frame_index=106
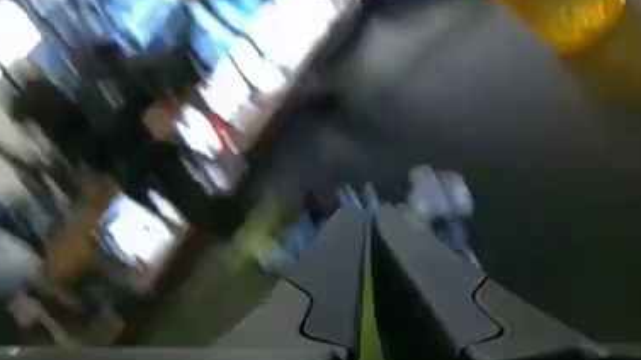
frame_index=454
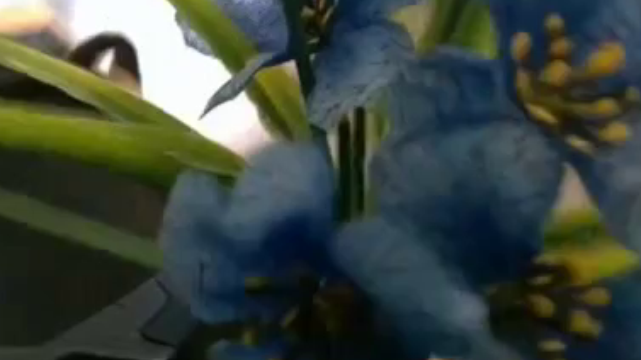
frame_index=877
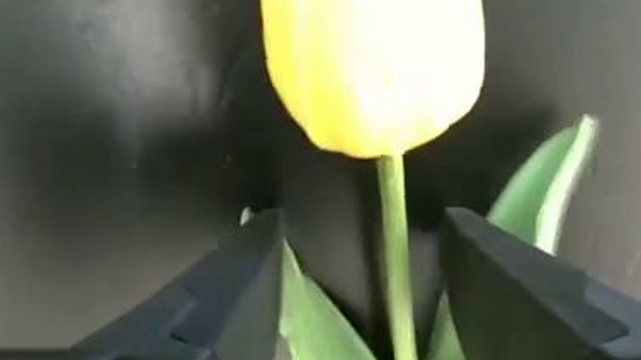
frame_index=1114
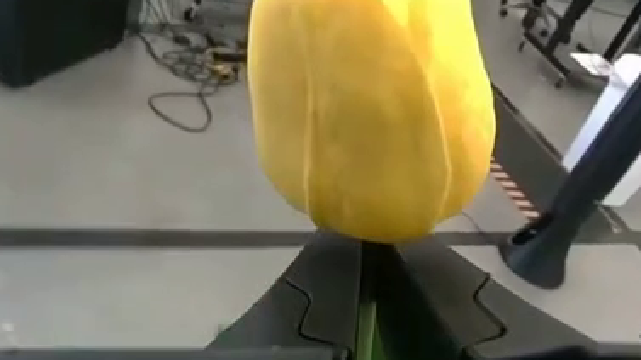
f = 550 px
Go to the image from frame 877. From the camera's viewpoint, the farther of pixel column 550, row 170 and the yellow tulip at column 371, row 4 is pixel column 550, row 170.
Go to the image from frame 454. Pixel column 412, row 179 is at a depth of 0.089 m.
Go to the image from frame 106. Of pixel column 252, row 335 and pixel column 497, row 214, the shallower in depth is pixel column 252, row 335.
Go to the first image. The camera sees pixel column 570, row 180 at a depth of 0.282 m.
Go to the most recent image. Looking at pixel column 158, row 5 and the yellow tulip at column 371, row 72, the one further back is pixel column 158, row 5.
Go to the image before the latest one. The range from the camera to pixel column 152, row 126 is 0.107 m.
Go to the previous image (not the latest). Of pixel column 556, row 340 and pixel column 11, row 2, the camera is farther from pixel column 11, row 2.
